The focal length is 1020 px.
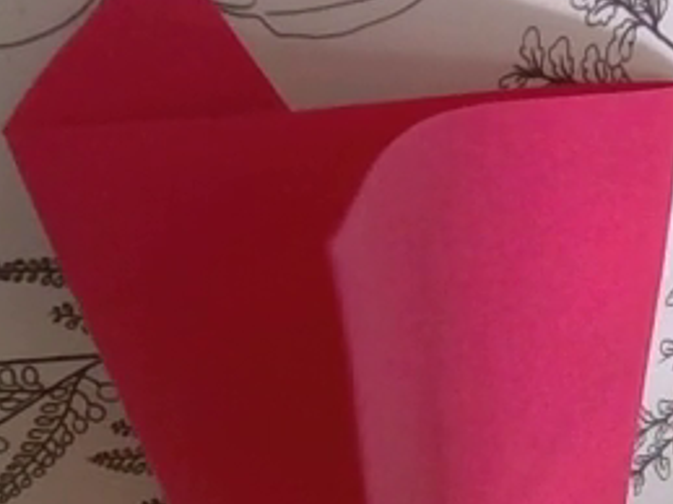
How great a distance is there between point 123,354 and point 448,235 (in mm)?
34

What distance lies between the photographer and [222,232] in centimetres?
9.2

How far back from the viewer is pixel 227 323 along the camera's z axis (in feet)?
0.311

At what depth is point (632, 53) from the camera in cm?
11.0

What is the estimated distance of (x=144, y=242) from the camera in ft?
0.296

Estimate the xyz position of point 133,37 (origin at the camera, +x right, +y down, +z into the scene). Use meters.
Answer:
(-0.017, -0.018, 0.086)

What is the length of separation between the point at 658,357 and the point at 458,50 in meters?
0.053

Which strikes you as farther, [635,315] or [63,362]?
[635,315]

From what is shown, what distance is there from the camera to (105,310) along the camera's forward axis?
3.60 inches

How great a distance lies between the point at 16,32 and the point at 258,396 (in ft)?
0.129

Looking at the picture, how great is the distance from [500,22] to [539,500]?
0.188ft

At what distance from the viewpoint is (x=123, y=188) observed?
0.088 m

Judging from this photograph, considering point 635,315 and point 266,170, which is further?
point 635,315

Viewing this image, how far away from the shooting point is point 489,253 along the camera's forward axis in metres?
0.107

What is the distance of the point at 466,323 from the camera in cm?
10.7

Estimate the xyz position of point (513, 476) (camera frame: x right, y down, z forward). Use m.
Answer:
(0.021, 0.026, 0.117)

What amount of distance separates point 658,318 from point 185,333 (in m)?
0.064

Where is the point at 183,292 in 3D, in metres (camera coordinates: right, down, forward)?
(-0.014, 0.004, 0.093)

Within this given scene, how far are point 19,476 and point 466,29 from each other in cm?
6.0

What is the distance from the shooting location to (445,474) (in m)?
0.111
